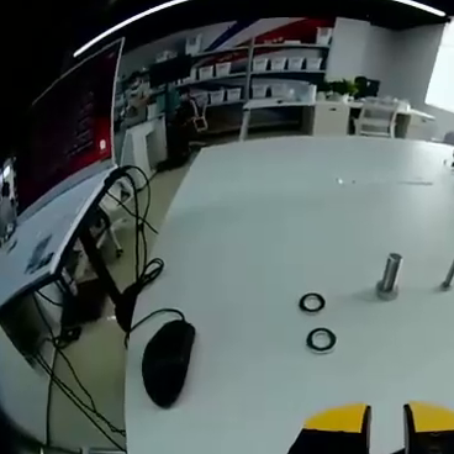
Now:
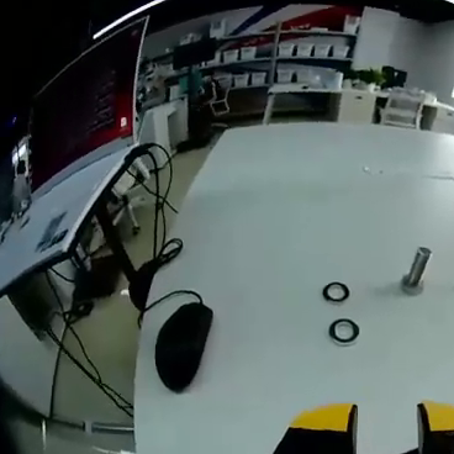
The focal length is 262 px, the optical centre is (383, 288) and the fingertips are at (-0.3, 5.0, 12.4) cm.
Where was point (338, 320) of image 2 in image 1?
[315, 330]
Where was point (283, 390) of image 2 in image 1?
[266, 402]
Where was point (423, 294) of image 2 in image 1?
[398, 298]
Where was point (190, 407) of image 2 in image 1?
[178, 423]
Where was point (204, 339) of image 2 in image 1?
[188, 355]
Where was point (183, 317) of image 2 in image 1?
[167, 334]
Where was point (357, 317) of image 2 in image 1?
[333, 326]
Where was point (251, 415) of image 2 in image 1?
[237, 428]
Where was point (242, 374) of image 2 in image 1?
[226, 388]
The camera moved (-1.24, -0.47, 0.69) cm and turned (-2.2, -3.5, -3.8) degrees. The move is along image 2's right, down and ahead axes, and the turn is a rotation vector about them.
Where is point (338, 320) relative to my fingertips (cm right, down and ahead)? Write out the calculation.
In image 1: (315, 330)
Lens distortion: small
Without the rotation = (315, 330) rotated by (2.2, 3.5, 3.8) degrees = (330, 315)
Parallax in x = 330 − 338 = -8 px, too small to triangulate
Depth by eye ≈ 31.6 cm
Right of the camera ≈ -5.5 cm
Down from the camera ≈ 4.0 cm
From the fingertips = (right, down, depth) − fingertips = (-5.5, 4.0, 31.6) − (-0.3, 5.0, 12.4) = (-5.2, -1.0, 19.2) cm
Would closing now pinch that exact spot? no
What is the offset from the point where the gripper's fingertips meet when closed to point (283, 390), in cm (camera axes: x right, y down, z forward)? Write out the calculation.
In image 1: (266, 402)
Lens distortion: too large to triangulate
Depth by eye ≈ 24.4 cm
Right of the camera ≈ -10.4 cm
Down from the camera ≈ 10.6 cm
From the fingertips = (right, down, depth) − fingertips = (-10.4, 10.6, 24.4) − (-0.3, 5.0, 12.4) = (-10.1, 5.6, 12.0) cm
Would closing now pinch that exact spot? no
